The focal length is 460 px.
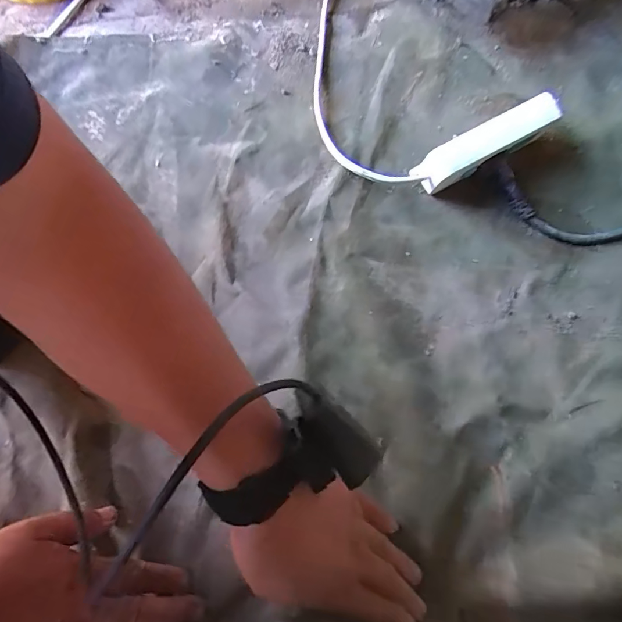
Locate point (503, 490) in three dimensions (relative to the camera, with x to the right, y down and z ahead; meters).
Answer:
(0.162, 0.152, 0.385)

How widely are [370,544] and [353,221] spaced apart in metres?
0.29

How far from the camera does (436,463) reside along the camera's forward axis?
1.278 feet

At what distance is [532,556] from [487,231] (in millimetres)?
290

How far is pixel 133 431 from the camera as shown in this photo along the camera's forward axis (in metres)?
0.40

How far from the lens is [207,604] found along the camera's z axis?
35.7 centimetres

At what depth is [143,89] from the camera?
19.57 inches

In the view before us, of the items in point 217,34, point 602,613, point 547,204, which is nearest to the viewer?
point 602,613

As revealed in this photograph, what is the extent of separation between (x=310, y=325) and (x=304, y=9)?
0.39m

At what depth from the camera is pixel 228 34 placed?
0.51 metres

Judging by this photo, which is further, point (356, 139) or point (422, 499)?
point (356, 139)

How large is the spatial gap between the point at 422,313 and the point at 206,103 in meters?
0.32

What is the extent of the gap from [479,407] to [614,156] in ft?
1.01

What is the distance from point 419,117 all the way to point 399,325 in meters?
0.23

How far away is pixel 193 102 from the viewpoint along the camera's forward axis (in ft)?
1.60

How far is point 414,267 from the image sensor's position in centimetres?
44.5

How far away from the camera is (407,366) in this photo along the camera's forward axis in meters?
0.41

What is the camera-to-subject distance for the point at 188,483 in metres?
0.39

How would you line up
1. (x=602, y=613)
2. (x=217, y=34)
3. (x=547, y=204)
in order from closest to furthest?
1. (x=602, y=613)
2. (x=547, y=204)
3. (x=217, y=34)

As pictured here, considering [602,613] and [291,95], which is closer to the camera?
[602,613]

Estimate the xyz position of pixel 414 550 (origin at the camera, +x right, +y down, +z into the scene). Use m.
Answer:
(0.085, 0.196, 0.373)

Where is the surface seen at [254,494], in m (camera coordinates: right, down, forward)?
(-0.033, 0.107, 0.266)

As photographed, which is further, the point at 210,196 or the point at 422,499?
the point at 210,196
